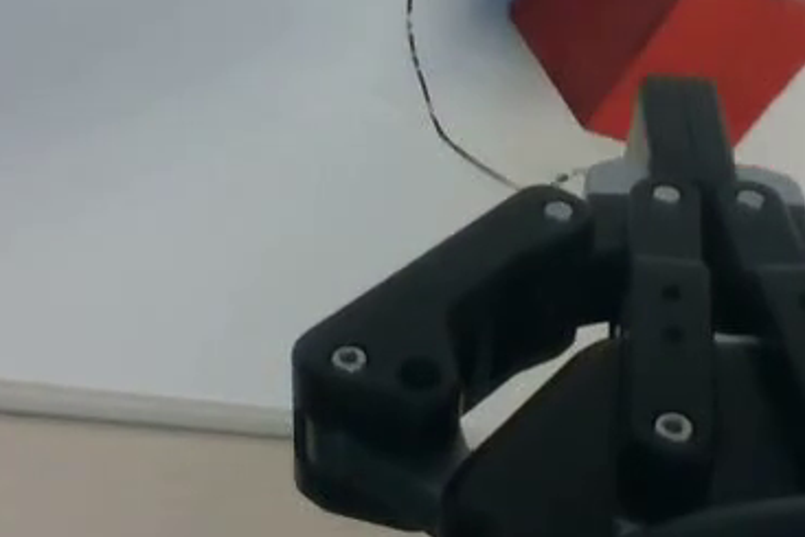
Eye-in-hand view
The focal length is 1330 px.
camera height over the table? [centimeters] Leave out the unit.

28.2

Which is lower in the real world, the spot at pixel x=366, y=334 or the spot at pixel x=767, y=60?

spot at pixel x=767, y=60

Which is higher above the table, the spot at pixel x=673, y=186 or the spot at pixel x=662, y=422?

spot at pixel x=662, y=422

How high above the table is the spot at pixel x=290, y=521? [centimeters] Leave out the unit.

0.0

